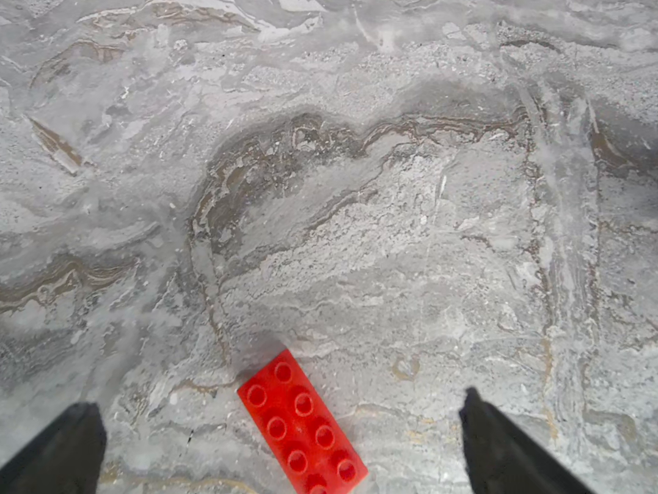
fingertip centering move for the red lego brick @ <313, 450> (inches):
right by 0.6 and down by 3.9
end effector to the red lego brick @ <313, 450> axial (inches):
2.3
